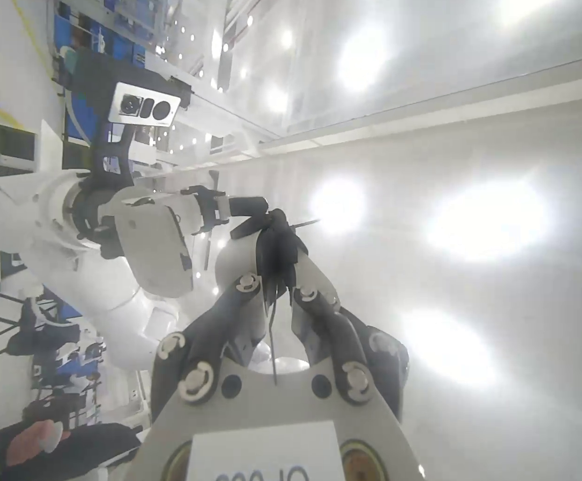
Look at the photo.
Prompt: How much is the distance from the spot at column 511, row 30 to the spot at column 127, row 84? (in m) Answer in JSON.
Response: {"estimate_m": 3.96}

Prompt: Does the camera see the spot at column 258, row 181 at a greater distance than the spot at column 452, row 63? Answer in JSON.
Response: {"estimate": true}

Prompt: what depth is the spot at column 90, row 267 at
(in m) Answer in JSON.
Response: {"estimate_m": 0.26}

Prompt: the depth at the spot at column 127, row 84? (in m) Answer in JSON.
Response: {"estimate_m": 0.14}

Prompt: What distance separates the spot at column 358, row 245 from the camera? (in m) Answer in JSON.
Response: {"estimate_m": 4.10}

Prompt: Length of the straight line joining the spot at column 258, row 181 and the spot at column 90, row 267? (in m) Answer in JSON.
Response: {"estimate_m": 5.62}

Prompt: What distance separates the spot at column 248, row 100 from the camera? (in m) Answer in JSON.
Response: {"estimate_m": 5.27}

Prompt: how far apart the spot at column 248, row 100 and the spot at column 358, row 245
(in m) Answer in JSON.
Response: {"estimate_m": 4.56}

